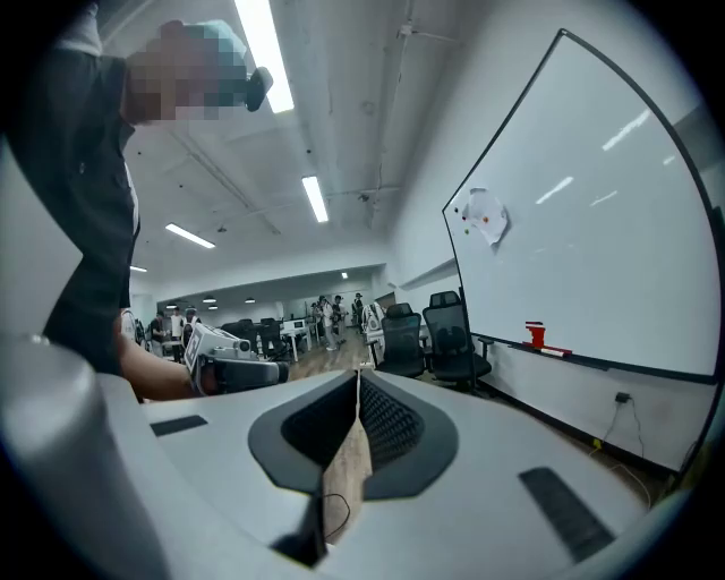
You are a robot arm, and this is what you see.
Determine whether the paper at (x=484, y=215) is located at a distance greater than 1.8 m from the camera. Return JSON.
Answer: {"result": false}
How far is the paper at (x=484, y=215) located from the spot at pixel (x=403, y=136), in meters? Return JSON.
Answer: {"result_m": 1.81}
What's the camera depth reading for the spot at pixel (x=309, y=186), in meters? Return JSON.
Answer: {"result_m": 2.09}
The spot at pixel (x=265, y=370) from the spot at pixel (x=219, y=201), distance, in meters? Return JSON.
Answer: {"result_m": 3.98}
Guess how far the spot at pixel (x=281, y=196) is from the lens. (Unit: meters) Return JSON.
Answer: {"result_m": 2.86}
please estimate depth for the spot at pixel (x=356, y=187)
(Unit: meters) Return JSON.
Answer: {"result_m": 2.85}
